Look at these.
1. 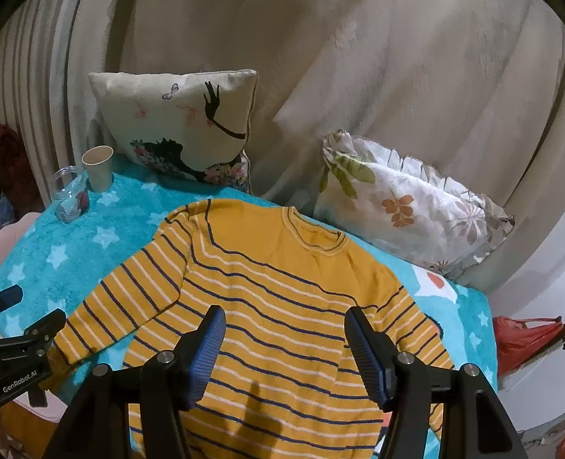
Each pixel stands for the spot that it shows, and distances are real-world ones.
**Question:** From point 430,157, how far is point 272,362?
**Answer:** 45.9 cm

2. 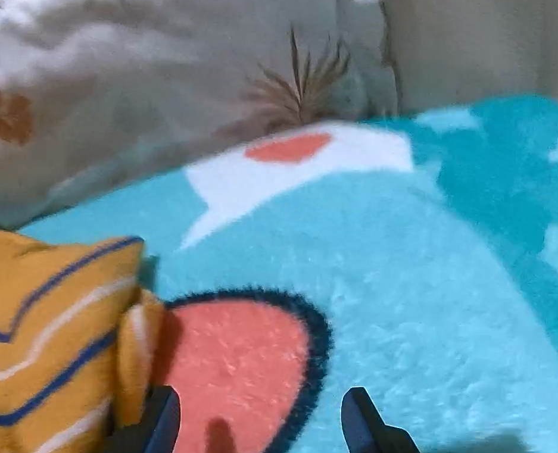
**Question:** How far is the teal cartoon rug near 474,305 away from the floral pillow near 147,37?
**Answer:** 23.5 cm

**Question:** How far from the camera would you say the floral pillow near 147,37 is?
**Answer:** 20.2 cm

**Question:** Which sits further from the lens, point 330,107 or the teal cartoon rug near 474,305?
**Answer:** point 330,107

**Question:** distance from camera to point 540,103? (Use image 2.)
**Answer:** 26.3 cm

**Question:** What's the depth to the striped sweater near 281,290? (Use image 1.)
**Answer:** 36.9 cm

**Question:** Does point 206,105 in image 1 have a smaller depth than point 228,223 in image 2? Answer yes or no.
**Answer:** no

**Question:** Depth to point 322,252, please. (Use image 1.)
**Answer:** 44.7 cm

